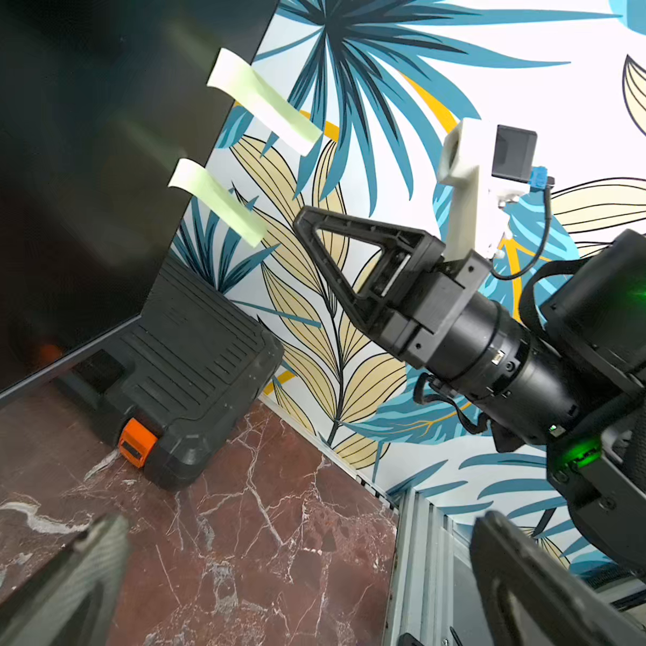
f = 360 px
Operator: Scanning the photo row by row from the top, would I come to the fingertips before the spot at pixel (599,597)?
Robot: Yes.
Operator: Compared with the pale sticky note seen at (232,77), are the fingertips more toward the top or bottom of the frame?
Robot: The fingertips are closer to the bottom edge than the pale sticky note seen at (232,77).
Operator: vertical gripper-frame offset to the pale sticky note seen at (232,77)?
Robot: The pale sticky note seen at (232,77) is 11.1 centimeters up.
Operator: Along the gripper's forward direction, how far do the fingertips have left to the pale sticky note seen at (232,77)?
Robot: 17.9 centimeters.
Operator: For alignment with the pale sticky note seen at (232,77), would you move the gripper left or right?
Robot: Going by the photo, left.
